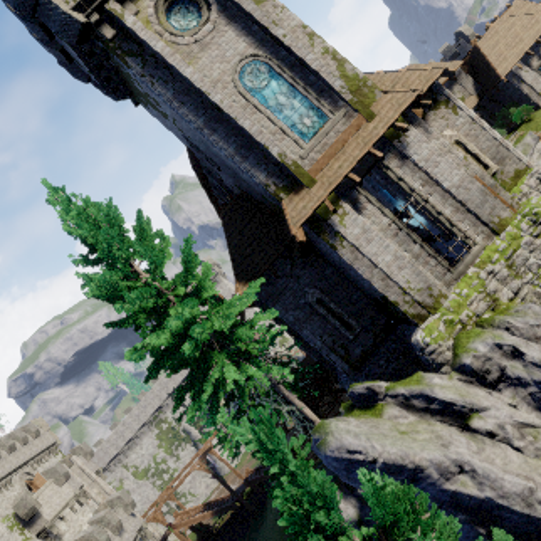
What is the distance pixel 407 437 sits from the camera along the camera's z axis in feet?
54.2

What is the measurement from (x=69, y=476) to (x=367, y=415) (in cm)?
4282

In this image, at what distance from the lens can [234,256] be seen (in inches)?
890

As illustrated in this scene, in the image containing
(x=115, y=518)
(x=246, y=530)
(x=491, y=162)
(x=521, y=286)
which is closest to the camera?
(x=521, y=286)

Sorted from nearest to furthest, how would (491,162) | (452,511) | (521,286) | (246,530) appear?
(452,511) → (521,286) → (491,162) → (246,530)

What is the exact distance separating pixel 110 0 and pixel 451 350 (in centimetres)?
1751

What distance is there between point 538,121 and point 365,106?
78.3 feet

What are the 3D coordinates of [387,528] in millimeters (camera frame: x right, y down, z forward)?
(1818, 3942, 8484)

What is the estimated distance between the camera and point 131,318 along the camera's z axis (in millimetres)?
18200

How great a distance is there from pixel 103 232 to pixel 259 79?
8036 mm

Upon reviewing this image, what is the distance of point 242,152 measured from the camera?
1966cm

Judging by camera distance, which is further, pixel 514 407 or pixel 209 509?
pixel 209 509

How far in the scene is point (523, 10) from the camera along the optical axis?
42.4 metres

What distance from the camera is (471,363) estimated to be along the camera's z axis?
17.2 metres

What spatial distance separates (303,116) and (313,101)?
67 centimetres

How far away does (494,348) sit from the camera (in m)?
17.0

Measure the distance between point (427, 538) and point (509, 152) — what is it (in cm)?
1926

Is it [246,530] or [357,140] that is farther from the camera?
[246,530]

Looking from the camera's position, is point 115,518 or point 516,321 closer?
point 516,321

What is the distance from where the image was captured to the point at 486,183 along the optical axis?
19480mm

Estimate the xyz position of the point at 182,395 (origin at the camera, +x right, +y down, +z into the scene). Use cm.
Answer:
(-291, 412, 1843)

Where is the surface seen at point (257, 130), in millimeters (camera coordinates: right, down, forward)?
(-425, -5094, 19050)

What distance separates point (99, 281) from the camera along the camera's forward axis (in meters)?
17.3
